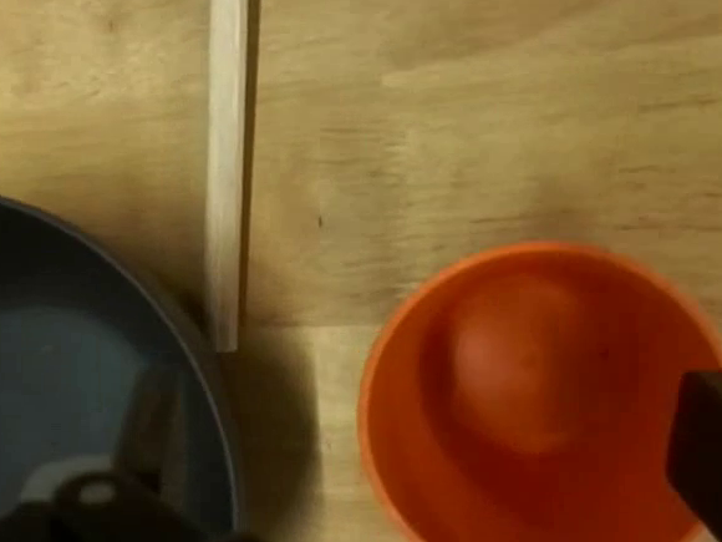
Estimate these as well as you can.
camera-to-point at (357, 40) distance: 28.2 cm
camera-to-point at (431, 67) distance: 27.9 cm
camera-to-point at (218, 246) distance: 28.8 cm
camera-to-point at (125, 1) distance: 29.2 cm
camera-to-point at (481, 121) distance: 27.8 cm
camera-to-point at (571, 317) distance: 26.8 cm
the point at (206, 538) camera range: 9.8 cm
